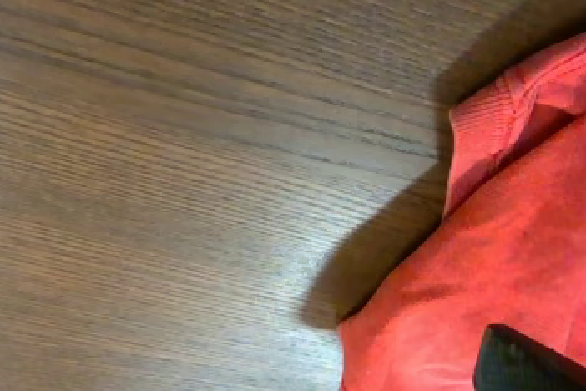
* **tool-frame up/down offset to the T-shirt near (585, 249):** down: 3.1 cm
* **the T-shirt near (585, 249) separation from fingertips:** 14.8 cm
